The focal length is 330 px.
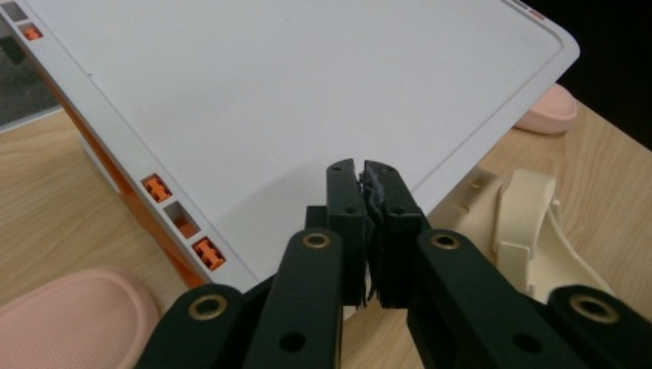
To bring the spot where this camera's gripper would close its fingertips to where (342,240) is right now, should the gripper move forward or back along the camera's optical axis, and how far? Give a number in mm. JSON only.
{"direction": "back", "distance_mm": 41}

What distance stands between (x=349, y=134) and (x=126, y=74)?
86 millimetres

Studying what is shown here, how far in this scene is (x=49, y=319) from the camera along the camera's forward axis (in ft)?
0.645

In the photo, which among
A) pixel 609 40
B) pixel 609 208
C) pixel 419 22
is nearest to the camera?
pixel 419 22

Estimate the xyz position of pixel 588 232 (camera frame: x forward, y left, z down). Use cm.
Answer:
(34.9, -27.7, 5.1)

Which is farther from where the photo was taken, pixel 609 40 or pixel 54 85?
pixel 609 40

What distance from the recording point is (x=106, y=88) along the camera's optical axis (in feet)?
0.386

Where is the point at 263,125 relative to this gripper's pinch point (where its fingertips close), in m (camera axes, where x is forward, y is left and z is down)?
(0.010, 0.033, -0.029)

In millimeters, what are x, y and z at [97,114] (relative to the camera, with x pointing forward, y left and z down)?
(110, 76, -23)

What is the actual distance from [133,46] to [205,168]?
6.3 centimetres

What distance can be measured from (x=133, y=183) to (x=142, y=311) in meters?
0.143

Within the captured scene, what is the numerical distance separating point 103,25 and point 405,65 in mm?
129

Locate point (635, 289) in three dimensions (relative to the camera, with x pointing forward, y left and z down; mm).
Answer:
(324, -302, 103)

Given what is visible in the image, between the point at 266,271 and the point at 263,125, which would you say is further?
the point at 263,125

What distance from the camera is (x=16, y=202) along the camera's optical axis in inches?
10.02

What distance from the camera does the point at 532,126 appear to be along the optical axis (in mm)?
406

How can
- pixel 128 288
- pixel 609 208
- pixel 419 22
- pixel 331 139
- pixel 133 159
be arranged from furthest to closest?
pixel 609 208 > pixel 128 288 > pixel 419 22 > pixel 331 139 > pixel 133 159

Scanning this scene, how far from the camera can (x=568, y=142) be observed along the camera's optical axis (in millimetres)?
421

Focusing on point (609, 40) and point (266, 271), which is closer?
point (266, 271)

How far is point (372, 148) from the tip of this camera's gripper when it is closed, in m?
0.027

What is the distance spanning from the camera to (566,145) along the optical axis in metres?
0.417

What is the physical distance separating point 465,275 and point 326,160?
0.230ft

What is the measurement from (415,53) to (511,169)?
0.894 feet

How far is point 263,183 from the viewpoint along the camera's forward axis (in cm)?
11.1

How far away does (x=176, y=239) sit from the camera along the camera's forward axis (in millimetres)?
97

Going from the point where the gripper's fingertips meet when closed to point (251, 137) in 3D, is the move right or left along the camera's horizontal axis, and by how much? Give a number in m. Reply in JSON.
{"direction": "left", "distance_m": 0.036}

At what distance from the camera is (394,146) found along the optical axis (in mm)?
131
